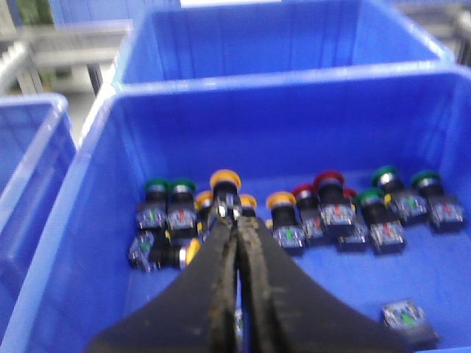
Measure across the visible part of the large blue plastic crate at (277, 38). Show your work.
True size ≈ 43.4 cm
Edge pixels: (121, 50), (417, 25)
Size in pixels = √((417 - 121)² + (50 - 25)²) = 297 px
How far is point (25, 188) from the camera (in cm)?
31.5
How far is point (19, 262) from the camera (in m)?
0.287
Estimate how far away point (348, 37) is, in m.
0.727
